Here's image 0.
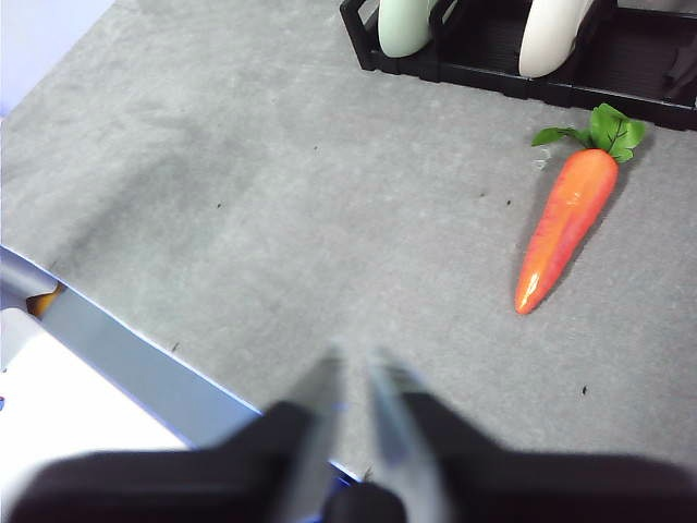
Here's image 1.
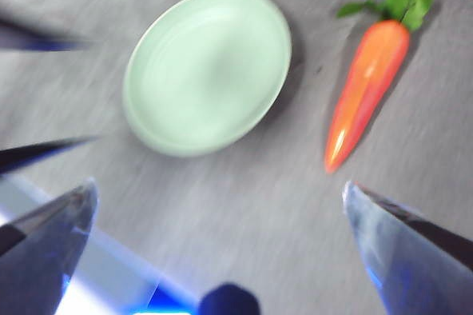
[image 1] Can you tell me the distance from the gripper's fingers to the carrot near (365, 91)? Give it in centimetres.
Around 23 cm
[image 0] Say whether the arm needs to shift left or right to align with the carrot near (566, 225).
Right
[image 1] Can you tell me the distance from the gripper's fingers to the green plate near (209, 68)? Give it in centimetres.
Around 30 cm
